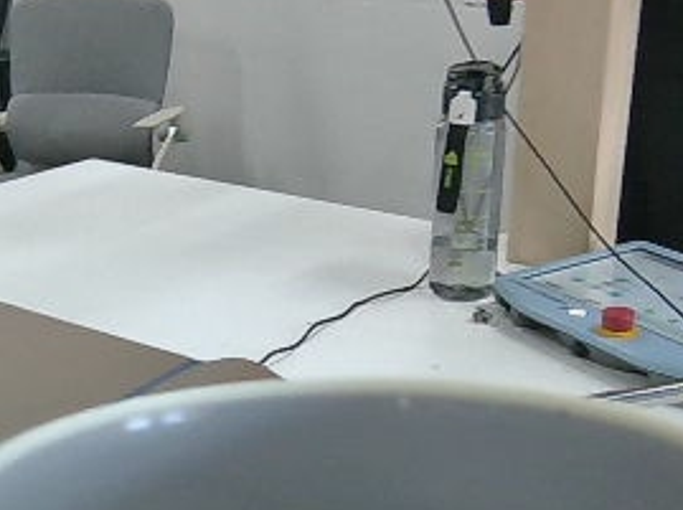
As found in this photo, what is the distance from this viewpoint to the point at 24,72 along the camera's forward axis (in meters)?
2.917

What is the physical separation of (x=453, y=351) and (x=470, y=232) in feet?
0.508

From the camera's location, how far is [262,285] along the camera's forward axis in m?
1.266

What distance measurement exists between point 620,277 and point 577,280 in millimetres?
45

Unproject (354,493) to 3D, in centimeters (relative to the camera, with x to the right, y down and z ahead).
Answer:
(0.1, 2.5, 12.4)

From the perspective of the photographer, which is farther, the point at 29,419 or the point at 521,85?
the point at 521,85

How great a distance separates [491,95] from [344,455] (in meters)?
1.076

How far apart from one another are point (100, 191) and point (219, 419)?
60.51 inches

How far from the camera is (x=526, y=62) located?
50.40 inches

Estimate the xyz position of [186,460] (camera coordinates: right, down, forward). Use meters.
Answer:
(-0.016, 0.022, 0.122)

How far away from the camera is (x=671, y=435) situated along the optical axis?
0.409 feet

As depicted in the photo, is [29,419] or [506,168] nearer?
[29,419]

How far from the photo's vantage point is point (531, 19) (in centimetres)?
126.5

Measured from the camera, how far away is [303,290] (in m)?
1.251

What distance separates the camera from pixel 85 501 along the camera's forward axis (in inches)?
4.51

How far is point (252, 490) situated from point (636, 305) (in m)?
1.033

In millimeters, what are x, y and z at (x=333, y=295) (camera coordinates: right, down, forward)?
(-8, 43, 1243)

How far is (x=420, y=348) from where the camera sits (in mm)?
1100

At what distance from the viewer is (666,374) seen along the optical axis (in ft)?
3.232

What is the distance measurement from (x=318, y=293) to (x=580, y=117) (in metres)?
0.330
